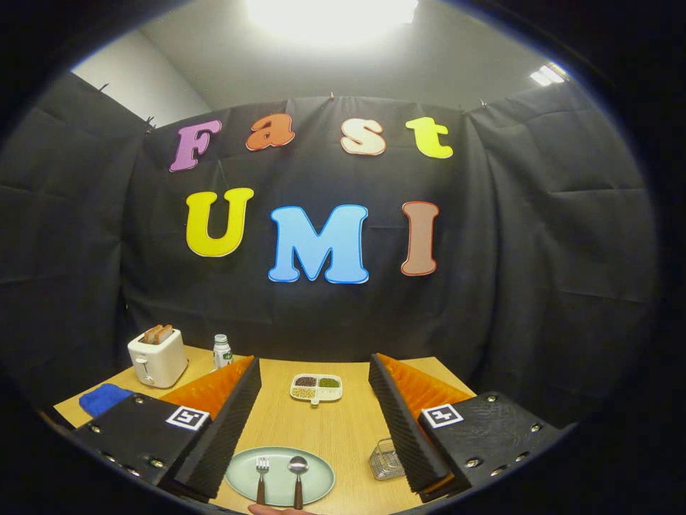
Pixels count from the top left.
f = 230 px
| camera depth of the counter at pixel x=341, y=428 | 43.0 cm |
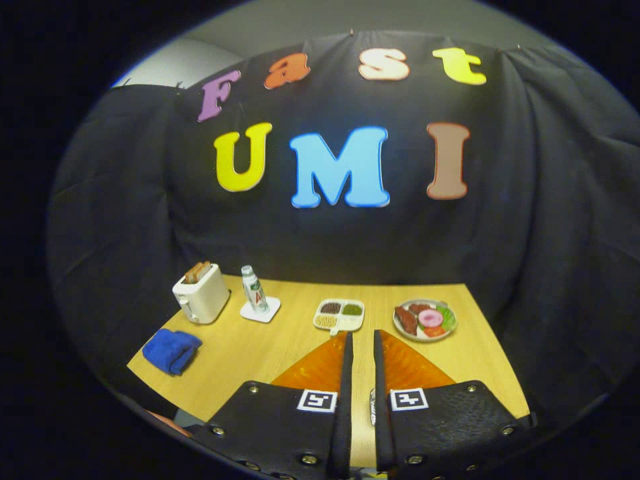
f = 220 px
| camera depth of the food plate at pixel x=425, y=320 | 56.5 cm |
